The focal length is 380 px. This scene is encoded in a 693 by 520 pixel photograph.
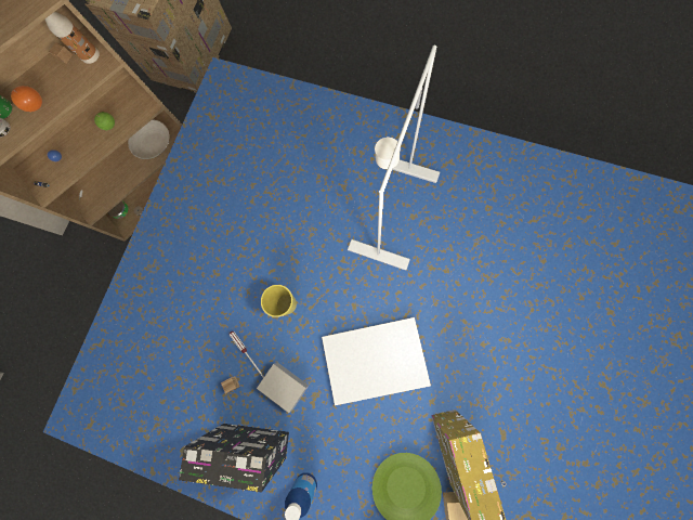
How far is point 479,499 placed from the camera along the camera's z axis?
0.664 metres

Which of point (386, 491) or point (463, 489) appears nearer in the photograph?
point (463, 489)

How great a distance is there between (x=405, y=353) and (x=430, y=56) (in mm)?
626

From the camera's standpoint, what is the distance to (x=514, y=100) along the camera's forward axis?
5.685 ft

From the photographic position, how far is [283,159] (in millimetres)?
1060

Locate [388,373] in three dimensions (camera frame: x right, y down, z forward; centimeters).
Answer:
(9.9, 26.9, 90.2)

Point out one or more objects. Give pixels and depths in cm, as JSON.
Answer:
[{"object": "box", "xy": [375, 361], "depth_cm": 91.0}, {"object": "cup", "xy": [277, 301], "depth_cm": 98.0}, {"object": "bottle", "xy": [300, 496], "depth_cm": 78.4}]

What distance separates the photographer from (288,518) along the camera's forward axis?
74.7cm

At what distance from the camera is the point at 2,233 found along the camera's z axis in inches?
70.56

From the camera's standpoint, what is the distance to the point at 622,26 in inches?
69.48

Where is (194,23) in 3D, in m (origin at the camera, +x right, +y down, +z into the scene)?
(-0.661, -1.029, 1.652)

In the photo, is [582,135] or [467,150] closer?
[467,150]

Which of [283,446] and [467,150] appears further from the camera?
[467,150]

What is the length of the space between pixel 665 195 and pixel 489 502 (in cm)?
86.4

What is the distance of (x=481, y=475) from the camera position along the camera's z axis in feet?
2.204

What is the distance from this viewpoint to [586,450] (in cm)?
86.6

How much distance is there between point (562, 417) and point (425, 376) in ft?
1.083

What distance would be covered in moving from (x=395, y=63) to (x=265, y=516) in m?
1.844
